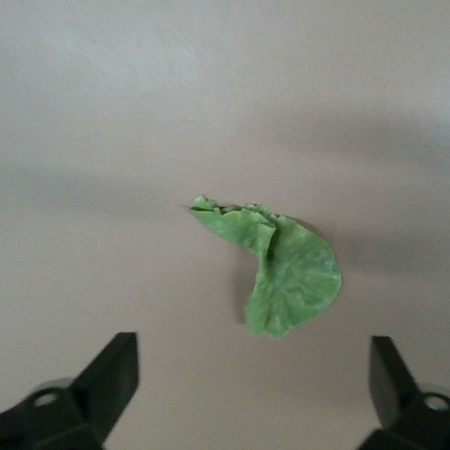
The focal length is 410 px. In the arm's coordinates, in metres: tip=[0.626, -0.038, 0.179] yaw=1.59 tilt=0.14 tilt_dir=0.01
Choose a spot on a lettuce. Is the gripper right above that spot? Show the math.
Lettuce: pixel (283, 268)
Going straight down, the gripper lands at: (267, 234)
Offset right in the picture ≈ 0.012 m
Offset up in the picture ≈ -0.034 m
Picture right, in the arm's axes = (cos(yaw), sin(yaw)) = (cos(1.59), sin(1.59)) = (-0.019, 1.000)
Picture up, in the arm's axes = (-sin(yaw), cos(yaw)) = (-1.000, -0.019)
Move = offset right × picture right + offset up × picture up = 0.012 × (-0.019, 1.000) + (-0.034) × (-1.000, -0.019) = (0.034, 0.013) m
Goal = tip + move = (0.626, -0.038) + (0.034, 0.013) = (0.660, -0.025) m
Distance to move = √(0.034² + 0.013²) = 0.036 m
Lined up (within 0.02 m)? 0.036 ≥ 0.02, so no
